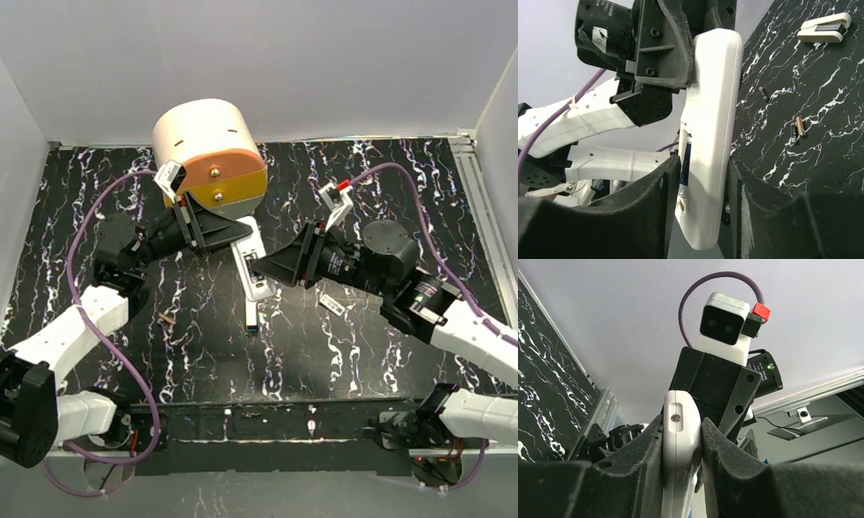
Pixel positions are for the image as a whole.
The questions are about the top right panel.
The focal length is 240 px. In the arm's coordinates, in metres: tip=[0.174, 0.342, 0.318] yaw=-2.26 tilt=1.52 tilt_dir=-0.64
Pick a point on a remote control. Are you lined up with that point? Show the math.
Remote control: at (713, 108)
Spot straight below the gripper: (702, 159)
Offset right in the image ≈ 0.034 m
Offset up in the image ≈ 0.009 m
Image right, in the arm's axes = (cos(yaw), sin(yaw)) = (cos(-2.26), sin(-2.26)) = (-0.636, -0.772)
Image up, in the arm's axes = (-sin(yaw), cos(yaw)) = (0.772, -0.636)
Move = offset right × image right + offset up × image up = 0.034 × (-0.636, -0.772) + 0.009 × (0.772, -0.636) = (-0.015, -0.032) m
Target = tip + move = (0.174, 0.342) + (-0.015, -0.032) = (0.159, 0.310) m
Length of the move = √((-0.015)² + (-0.032)²) = 0.035 m
Lined up (within 0.02 m)? 0.035 ≥ 0.02, so no
